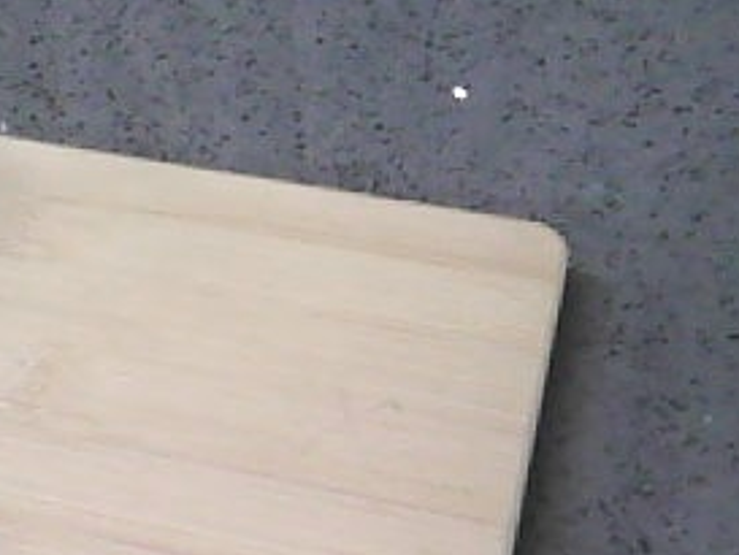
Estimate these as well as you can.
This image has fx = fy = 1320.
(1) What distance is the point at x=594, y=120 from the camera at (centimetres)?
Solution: 34.4
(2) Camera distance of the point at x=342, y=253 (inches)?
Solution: 11.4
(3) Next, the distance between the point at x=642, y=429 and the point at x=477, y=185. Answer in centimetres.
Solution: 7.8
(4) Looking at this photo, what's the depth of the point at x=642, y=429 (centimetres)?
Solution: 28.2
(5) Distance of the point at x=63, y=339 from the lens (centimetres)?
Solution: 27.3
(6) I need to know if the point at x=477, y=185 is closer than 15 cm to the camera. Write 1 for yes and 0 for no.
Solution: 0
